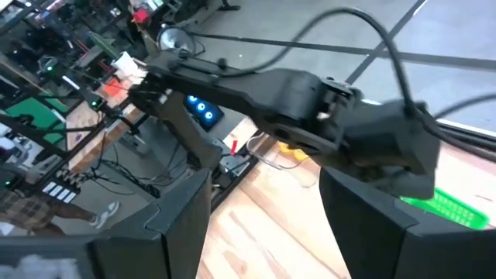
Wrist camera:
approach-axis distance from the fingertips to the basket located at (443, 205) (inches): 9.9
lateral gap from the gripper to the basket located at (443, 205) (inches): 12.3 to the right
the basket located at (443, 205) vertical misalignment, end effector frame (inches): 7.6 down
